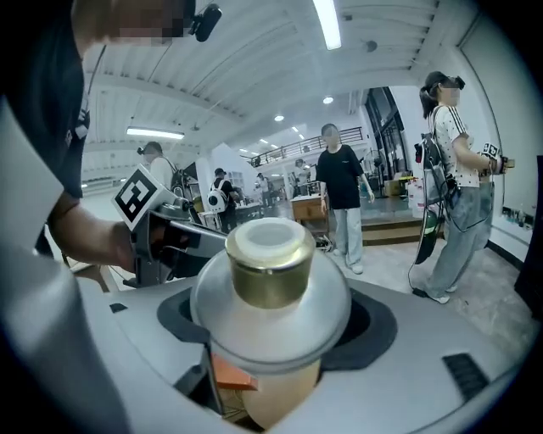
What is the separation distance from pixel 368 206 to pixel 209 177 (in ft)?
14.223

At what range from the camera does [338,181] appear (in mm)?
1201

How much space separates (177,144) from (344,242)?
4530mm

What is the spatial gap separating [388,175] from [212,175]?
6.892 metres

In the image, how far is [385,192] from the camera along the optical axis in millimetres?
3126

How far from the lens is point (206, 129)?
8.808 ft

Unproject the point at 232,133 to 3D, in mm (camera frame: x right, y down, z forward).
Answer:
(-999, -2080, 2967)

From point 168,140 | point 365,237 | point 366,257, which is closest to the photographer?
point 366,257

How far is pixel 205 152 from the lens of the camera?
11.497ft

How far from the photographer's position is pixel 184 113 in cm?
186.2

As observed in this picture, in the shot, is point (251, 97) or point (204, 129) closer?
point (251, 97)

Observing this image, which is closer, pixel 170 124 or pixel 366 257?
pixel 366 257

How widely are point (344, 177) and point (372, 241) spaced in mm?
1091

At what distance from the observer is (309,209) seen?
218.1 cm

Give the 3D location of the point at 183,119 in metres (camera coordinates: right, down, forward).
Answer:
(-1.843, -1.983, 2.028)

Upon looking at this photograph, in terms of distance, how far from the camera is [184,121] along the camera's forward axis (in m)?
2.118

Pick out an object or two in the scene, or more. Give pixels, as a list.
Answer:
- container (271, 280)

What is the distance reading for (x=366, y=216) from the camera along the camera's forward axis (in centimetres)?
205.3
